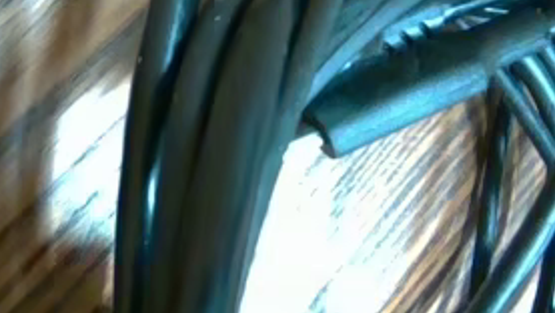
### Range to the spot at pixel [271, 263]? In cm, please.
approximately 11.6cm

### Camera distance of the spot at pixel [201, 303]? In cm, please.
approximately 6.5cm

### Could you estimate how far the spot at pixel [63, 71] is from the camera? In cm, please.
approximately 8.3cm

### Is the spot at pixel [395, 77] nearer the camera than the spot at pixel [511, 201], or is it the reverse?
the spot at pixel [395, 77]

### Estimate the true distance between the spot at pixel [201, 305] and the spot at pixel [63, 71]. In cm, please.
approximately 3.8cm

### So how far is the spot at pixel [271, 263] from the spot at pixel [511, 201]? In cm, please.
approximately 6.3cm

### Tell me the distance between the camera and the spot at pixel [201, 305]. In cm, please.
approximately 6.5cm

